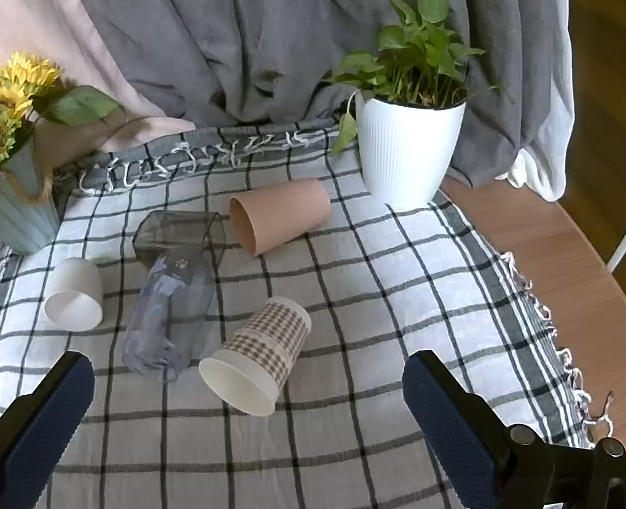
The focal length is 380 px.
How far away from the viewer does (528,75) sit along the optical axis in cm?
41.3

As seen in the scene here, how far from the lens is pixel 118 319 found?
1.249ft

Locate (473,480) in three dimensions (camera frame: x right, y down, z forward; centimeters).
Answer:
(3.9, 5.1, 7.0)

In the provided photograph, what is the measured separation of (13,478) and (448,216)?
510mm

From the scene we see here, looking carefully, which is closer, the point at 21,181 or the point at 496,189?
the point at 21,181

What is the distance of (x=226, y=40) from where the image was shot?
461 millimetres

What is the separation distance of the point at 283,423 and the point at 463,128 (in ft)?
1.545

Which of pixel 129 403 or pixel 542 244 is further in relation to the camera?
pixel 542 244

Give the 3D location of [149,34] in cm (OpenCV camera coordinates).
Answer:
(-20.7, -29.8, 41.0)

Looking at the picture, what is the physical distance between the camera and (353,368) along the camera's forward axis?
0.349 meters

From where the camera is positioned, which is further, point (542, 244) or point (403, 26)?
point (542, 244)

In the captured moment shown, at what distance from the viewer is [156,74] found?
52.5 cm

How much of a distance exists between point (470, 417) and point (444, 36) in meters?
0.365

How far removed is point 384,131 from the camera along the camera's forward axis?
1.368 feet

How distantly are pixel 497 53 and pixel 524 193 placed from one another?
0.751ft

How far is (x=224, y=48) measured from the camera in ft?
1.542

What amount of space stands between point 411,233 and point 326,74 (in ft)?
0.886

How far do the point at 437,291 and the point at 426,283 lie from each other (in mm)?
16

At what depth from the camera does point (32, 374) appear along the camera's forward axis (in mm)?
321

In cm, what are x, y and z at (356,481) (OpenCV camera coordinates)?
(4.4, 18.8, 27.5)

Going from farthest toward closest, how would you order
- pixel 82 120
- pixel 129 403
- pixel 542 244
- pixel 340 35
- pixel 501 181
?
pixel 501 181 > pixel 340 35 > pixel 542 244 > pixel 82 120 > pixel 129 403

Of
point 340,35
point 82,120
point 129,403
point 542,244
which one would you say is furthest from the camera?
point 340,35

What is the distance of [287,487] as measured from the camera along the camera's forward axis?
27.2cm
